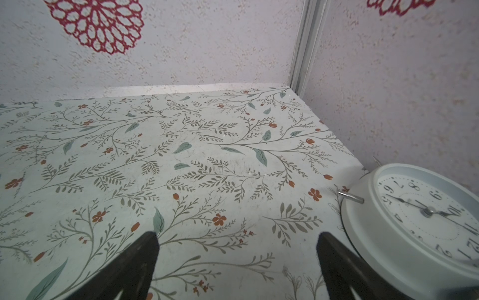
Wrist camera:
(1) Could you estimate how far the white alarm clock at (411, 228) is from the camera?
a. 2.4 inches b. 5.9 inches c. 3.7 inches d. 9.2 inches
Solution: b. 5.9 inches
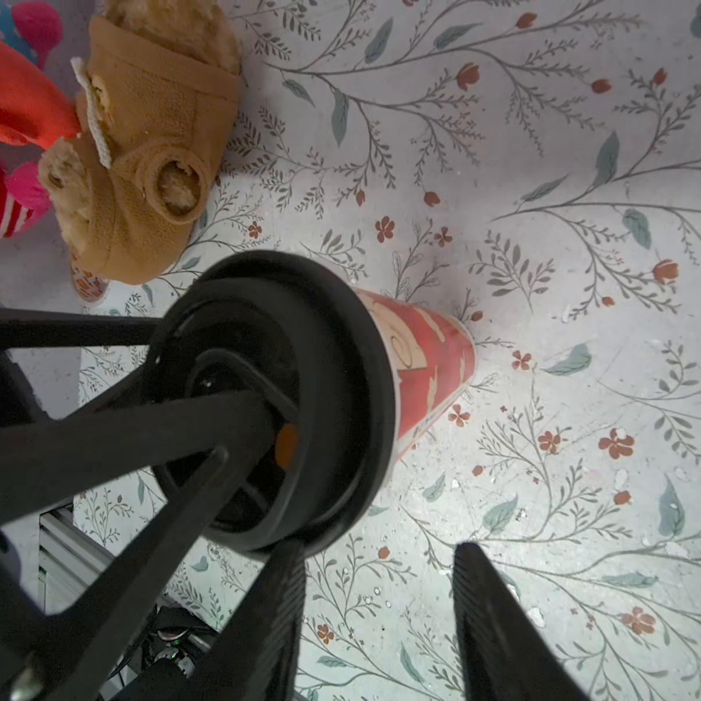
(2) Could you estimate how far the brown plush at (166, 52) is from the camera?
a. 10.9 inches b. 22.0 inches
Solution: a. 10.9 inches
